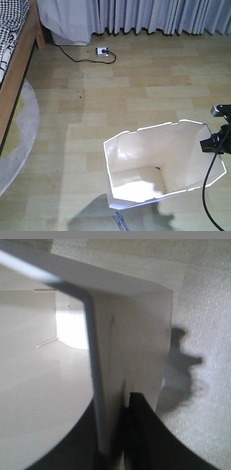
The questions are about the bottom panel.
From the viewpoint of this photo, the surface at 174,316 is 78.5 cm away.
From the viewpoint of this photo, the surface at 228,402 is 74.6 cm away.
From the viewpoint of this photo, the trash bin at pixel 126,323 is 9.6 cm away.
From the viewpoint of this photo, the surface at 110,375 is 8.4 cm away.
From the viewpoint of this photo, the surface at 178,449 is 7.3 cm away.
